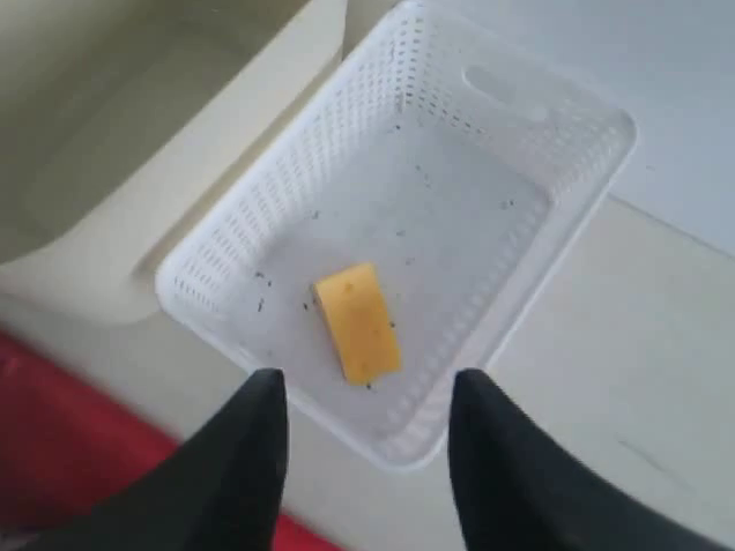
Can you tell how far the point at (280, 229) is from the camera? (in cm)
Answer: 33.8 centimeters
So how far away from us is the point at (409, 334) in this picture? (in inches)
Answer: 13.2 inches
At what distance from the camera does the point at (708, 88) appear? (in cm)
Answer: 25.6 centimeters
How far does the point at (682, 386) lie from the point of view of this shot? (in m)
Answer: 0.333 meters
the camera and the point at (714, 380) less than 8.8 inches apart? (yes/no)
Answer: no
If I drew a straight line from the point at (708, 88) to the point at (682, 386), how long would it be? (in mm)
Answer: 169 millimeters
